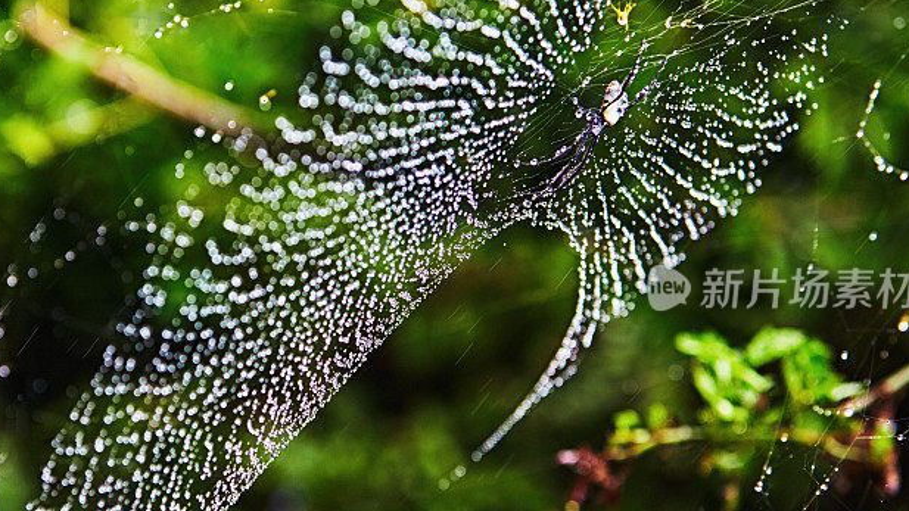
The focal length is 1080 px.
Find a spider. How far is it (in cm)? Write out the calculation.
Location: (594, 127)
Endpoints: (532, 198), (668, 55)
Apparent size = sqrt((668 - 532)^2 + (198 - 55)^2) = 197 px
Physical size ≈ 3.9 cm
Distance from the camera = focal length * physical size / apparent size = 1080 * 3.9 / 197 = 21.4 cm
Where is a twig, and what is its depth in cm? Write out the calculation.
Location: (134, 75)
Endpoints: (16, 13), (249, 134)
Apparent size = sqrt((249 - 16)^2 + (134 - 13)^2) = 263 px
Physical size ≈ 6.2 cm
Distance from the camera = focal length * physical size / apparent size = 1080 * 6.2 / 263 = 25.5 cm
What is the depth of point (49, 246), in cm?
27.1
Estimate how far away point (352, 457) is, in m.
0.298
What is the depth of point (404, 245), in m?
0.240
